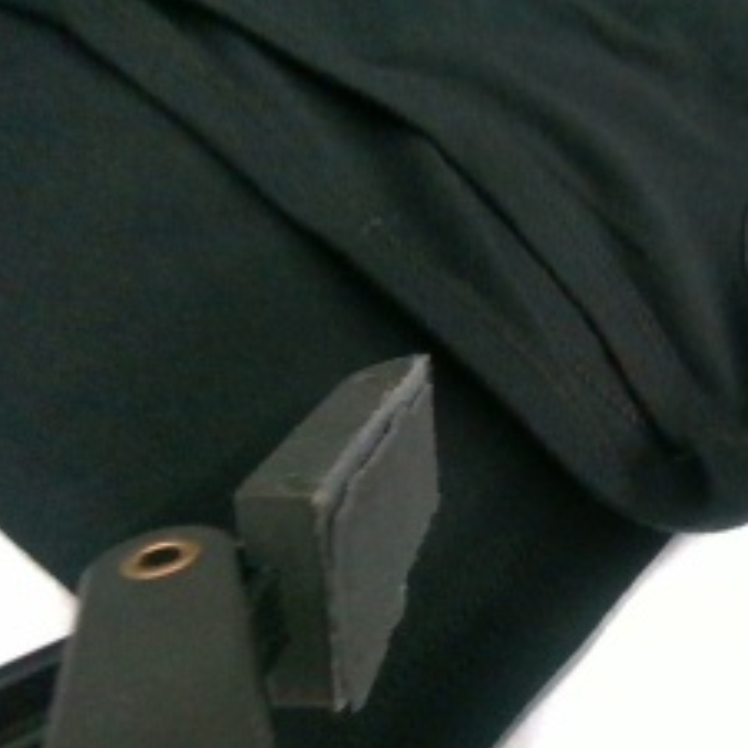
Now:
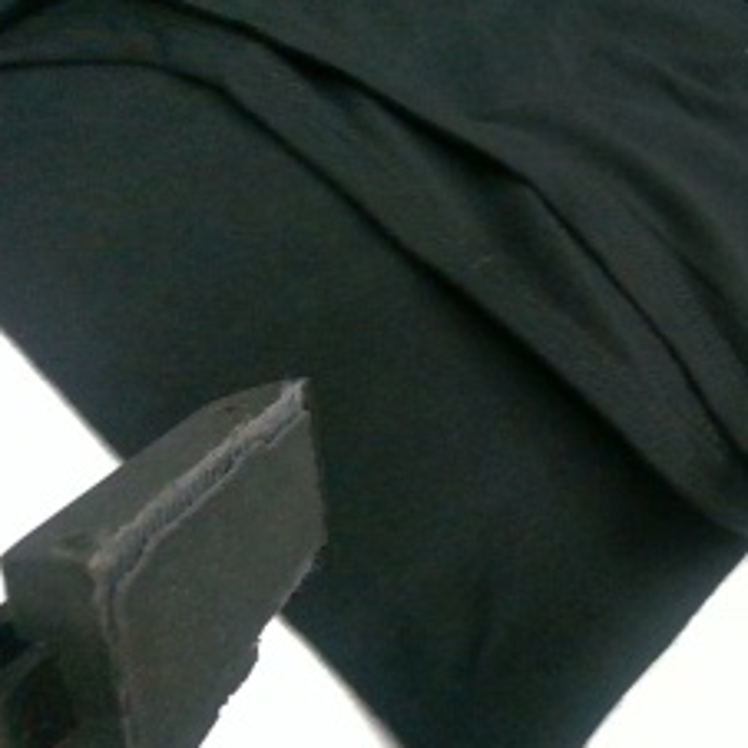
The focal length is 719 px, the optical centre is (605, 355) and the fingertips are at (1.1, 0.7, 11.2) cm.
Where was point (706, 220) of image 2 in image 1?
[630, 174]
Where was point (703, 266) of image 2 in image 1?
[625, 226]
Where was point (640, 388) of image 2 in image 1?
[546, 365]
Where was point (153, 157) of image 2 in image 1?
out of view
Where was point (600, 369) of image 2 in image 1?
[500, 344]
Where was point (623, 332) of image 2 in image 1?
[528, 302]
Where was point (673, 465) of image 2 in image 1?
[578, 452]
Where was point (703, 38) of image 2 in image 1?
out of view
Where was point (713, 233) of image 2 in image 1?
[637, 189]
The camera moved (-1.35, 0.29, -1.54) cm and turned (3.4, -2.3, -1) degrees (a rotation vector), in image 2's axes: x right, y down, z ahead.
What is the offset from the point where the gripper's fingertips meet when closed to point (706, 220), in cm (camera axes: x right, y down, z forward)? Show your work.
Same point in image 1: (630, 174)
Lens distortion: small
Without the rotation = (630, 174) rotated by (-3.4, 2.3, 1) degrees = (661, 219)
Shift in x = 661 - 706 = -45 px
Pixels from centre = 661 - 605 = 56 px
Depth = (focal length * move right - pixels from centre * move ahead) / shift = (719 * (-1.35) - 56 * (-1.54)) / (-45) = (-970.65 - (-86.24)) / (-45) = -884.41 / (-45) = 19.7 cm
Right of the camera = (x - centre x) * depth / focal length = (706 - 605) * 19.7 / 719 = 2.8 cm
Down from the camera = (y - centre y) * depth / focal length = (220 - 355) * 19.7 / 719 = -3.7 cm
Offset = (right, down, depth) - fingertips = (2.8, -3.7, 19.7) - (1.1, 0.7, 11.2) = (1.7, -4.4, 8.5) cm
Between the fingers? no
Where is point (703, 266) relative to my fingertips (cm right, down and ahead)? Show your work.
Same point in image 1: (625, 226)
Lens distortion: small
Without the rotation = (625, 226) rotated by (-3.4, 2.3, 1) degrees = (656, 270)
Shift in x = 656 - 703 = -47 px
Pixels from centre = 656 - 605 = 51 px
Depth = (focal length * move right - pixels from centre * move ahead) / shift = (719 * (-1.35) - 51 * (-1.54)) / (-47) = (-970.65 - (-78.54)) / (-47) = -892.11 / (-47) = 19.0 cm
Right of the camera = (x - centre x) * depth / focal length = (703 - 605) * 19.0 / 719 = 2.6 cm
Down from the camera = (y - centre y) * depth / focal length = (266 - 355) * 19.0 / 719 = -2.4 cm
Offset = (right, down, depth) - fingertips = (2.6, -2.4, 19.0) - (1.1, 0.7, 11.2) = (1.5, -3.1, 7.8) cm
Between the fingers? no
